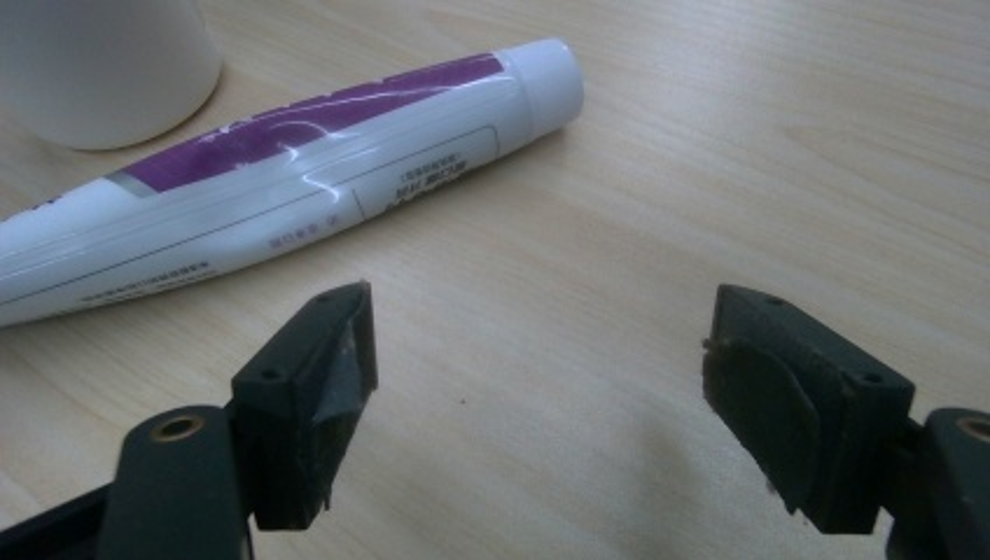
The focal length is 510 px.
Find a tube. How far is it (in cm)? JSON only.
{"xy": [297, 171], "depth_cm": 13.6}
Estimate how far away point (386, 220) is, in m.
0.157
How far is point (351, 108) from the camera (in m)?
0.139
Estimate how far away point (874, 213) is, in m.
0.153
